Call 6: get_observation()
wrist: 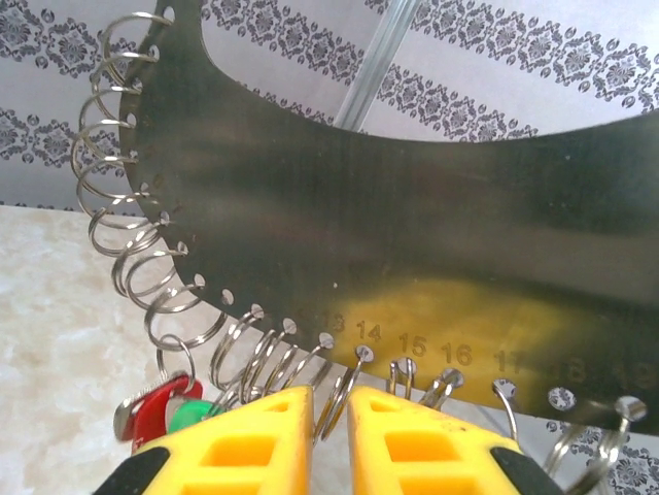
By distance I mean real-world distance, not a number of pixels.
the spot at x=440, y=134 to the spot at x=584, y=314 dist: 67 centimeters.
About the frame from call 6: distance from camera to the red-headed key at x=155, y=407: 11 centimeters.
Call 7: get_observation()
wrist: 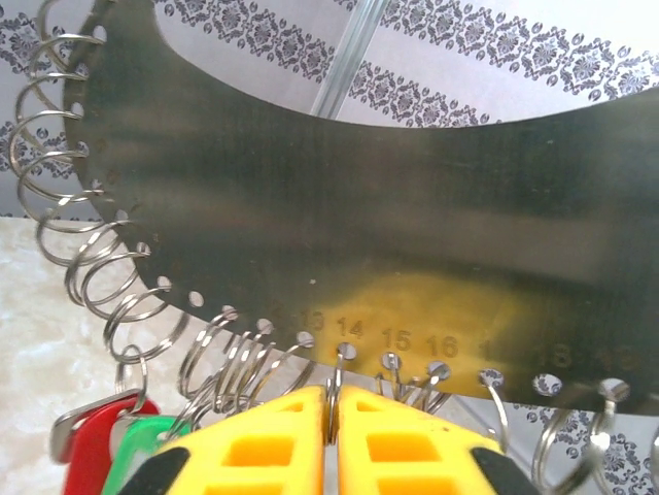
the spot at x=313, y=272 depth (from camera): 8 centimeters.
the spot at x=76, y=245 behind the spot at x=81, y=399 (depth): 18 centimeters.
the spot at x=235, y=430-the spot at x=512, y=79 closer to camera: The spot at x=235, y=430.
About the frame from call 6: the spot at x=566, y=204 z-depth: 7 centimeters.
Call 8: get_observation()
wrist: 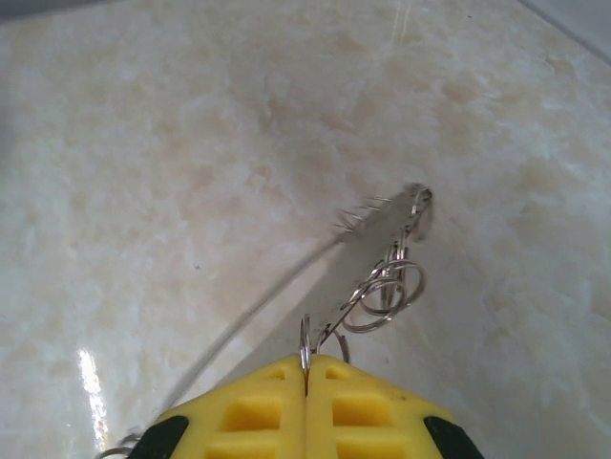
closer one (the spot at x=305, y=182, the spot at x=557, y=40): The spot at x=305, y=182.
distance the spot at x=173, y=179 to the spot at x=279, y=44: 23 centimeters.
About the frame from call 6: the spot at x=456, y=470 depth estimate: 6 centimeters.
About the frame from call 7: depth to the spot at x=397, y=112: 72 centimeters.
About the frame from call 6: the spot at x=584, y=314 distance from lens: 7 centimeters.
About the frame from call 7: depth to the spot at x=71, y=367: 37 centimeters.
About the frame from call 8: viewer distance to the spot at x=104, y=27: 48 centimeters.
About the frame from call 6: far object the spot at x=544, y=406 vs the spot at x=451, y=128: The spot at x=451, y=128.
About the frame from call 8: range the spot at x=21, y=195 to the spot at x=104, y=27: 27 centimeters.
